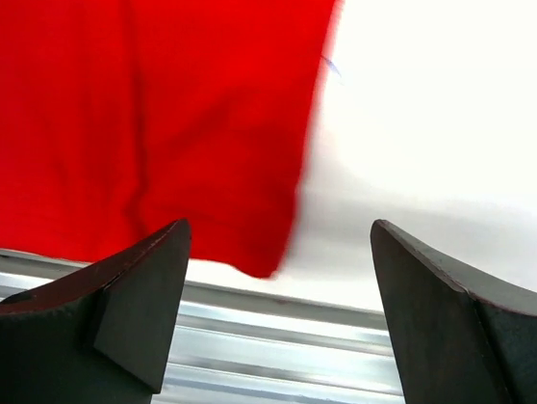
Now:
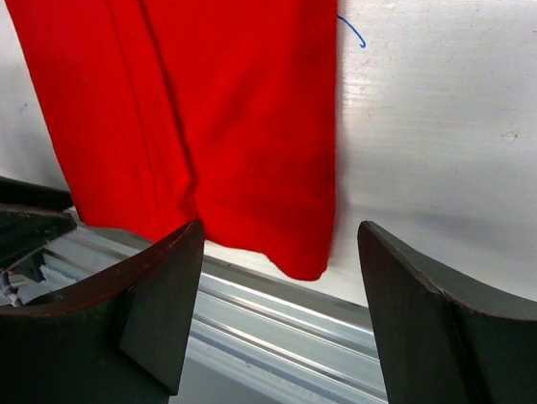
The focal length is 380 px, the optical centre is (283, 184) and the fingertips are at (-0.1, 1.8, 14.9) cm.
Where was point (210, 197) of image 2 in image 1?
[162, 204]
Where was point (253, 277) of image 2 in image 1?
[186, 286]
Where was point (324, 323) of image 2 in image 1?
[270, 323]
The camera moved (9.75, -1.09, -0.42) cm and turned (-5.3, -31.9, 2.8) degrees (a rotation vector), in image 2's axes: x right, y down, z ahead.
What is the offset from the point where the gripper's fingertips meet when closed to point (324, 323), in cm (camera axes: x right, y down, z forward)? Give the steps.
In image 1: (270, 323)
Lens distortion: small
Without the rotation = (270, 323) rotated by (5.3, 31.9, -2.8) degrees = (506, 297)
Parallax in x = 506 - 324 = 182 px
Pixels from centre = 506 - 283 = 223 px
Depth = (focal length × move right - pixels from centre × move ahead) / parallax = (380 × 9.75 - 223 × (-0.42)) / 182 = (3705 - (-93.66)) / 182 = 3798.66 / 182 = 20.9 cm
Right of the camera = (x - centre x) × depth / focal length = (324 - 283) × 20.9 / 380 = 2.3 cm
Down from the camera = (y - centre y) × depth / focal length = (323 - 184) × 20.9 / 380 = 7.6 cm
From the fingertips = (right, down, depth) - fingertips = (2.3, 7.6, 20.9) - (-0.1, 1.8, 14.9) = (2.4, 5.8, 6.0) cm
Between the fingers? no
